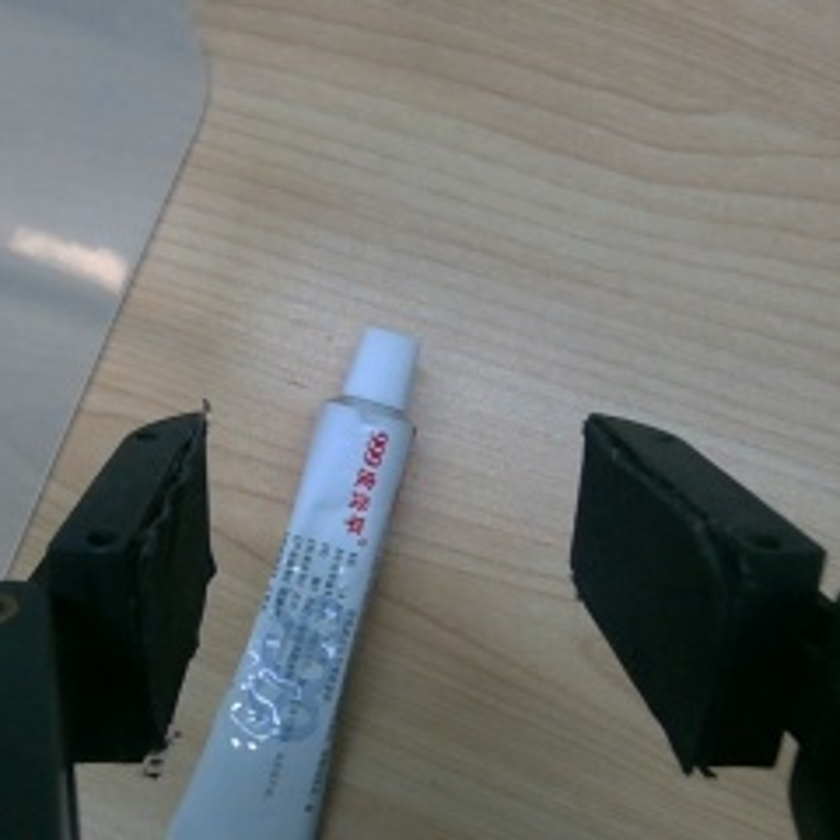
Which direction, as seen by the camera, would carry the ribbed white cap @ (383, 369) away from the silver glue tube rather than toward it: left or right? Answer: Right
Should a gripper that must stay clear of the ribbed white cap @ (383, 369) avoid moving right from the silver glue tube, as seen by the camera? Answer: Yes
